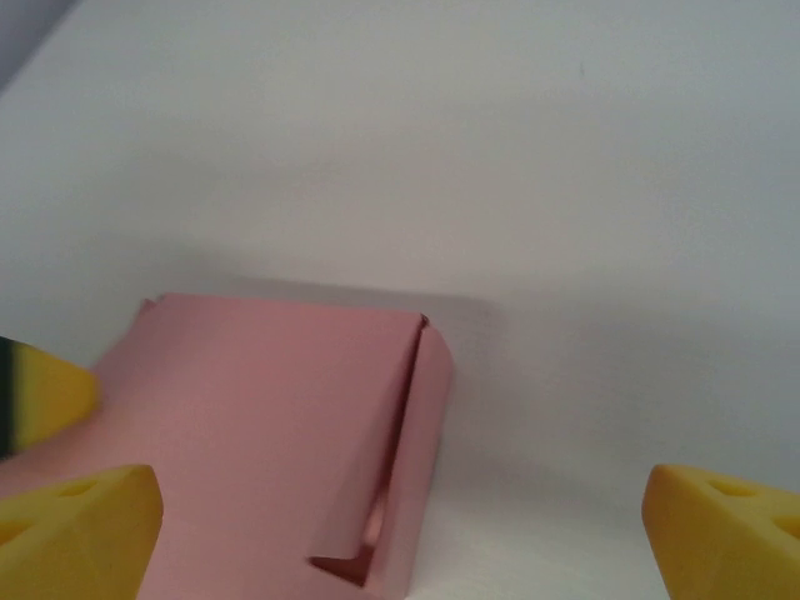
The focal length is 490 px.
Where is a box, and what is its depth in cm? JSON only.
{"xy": [261, 424], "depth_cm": 17.6}
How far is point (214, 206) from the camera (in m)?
0.330
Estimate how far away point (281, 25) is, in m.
0.409
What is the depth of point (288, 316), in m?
0.206
